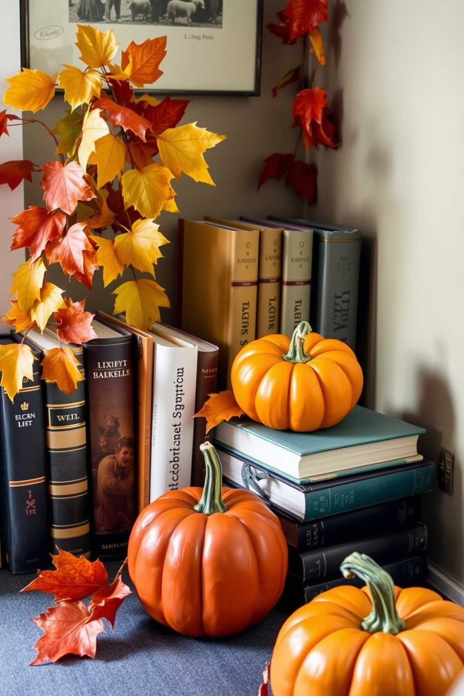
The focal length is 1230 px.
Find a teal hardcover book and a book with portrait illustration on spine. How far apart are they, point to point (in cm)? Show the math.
Teal hardcover book: at (329, 488), depth ≈ 117.4 cm
Book with portrait illustration on spine: at (112, 436), depth ≈ 125.6 cm
Difference across the image ≈ 22.1 cm
Depth difference = 125.6 − 117.4 = 8.2 cm
Straight-line distance = √(difference across the image² + depth difference²) = √(22.1² + 8.2²) = 23.6 cm
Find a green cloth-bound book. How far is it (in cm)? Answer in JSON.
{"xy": [322, 443], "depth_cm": 118.8}
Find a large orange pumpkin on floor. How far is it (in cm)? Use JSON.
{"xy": [208, 556], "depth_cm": 110.2}
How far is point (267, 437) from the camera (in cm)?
120.9
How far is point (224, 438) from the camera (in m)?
1.284
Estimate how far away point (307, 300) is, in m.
1.347
